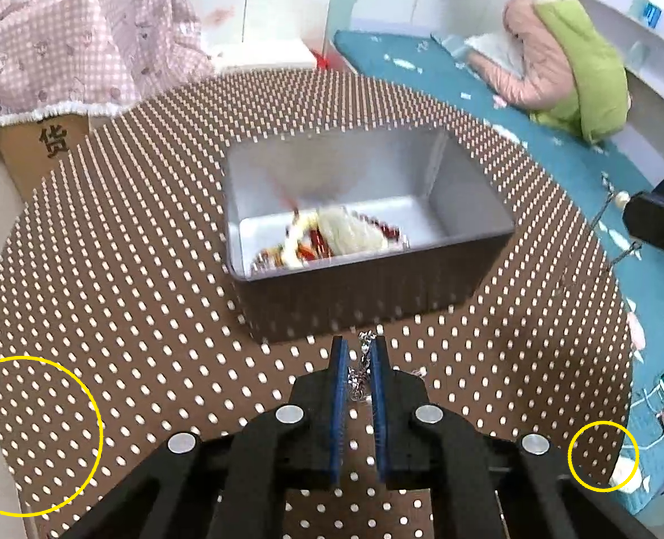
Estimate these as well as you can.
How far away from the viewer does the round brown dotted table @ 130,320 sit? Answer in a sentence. The depth at the round brown dotted table @ 130,320 is 18.8 centimetres.
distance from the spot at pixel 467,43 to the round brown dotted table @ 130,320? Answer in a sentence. Measured in 3D, the distance from the spot at pixel 467,43 to the round brown dotted table @ 130,320 is 160.9 centimetres.
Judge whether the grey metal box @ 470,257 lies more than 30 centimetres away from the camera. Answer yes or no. no
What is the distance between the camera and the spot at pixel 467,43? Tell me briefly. The depth of the spot at pixel 467,43 is 120.6 centimetres.
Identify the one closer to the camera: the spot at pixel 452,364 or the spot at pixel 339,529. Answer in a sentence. For the spot at pixel 452,364 versus the spot at pixel 339,529, closer to the camera is the spot at pixel 339,529.
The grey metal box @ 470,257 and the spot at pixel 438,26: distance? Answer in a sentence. A straight line from the grey metal box @ 470,257 to the spot at pixel 438,26 would be 179.8 centimetres long.
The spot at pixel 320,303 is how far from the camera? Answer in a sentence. In camera coordinates, the spot at pixel 320,303 has a depth of 16.8 centimetres.
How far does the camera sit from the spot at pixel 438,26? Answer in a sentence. Measured from the camera, the spot at pixel 438,26 is 139.3 centimetres away.
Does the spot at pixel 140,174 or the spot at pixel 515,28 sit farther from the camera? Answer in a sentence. Of the spot at pixel 140,174 and the spot at pixel 515,28, the more remote from the camera is the spot at pixel 515,28.
